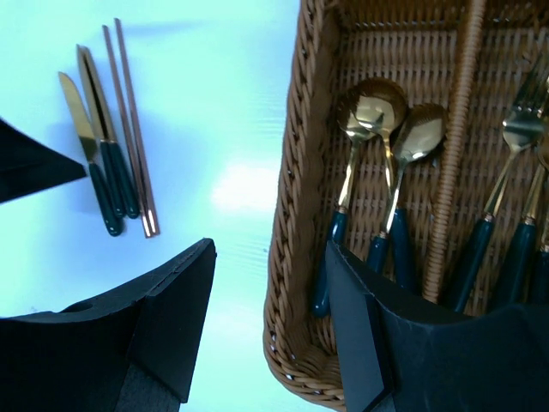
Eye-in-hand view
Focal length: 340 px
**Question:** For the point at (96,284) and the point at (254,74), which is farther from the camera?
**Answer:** The point at (96,284).

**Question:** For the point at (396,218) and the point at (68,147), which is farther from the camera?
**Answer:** The point at (68,147).

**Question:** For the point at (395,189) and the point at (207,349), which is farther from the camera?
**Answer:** The point at (207,349).

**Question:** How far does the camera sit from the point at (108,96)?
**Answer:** About 351 mm.

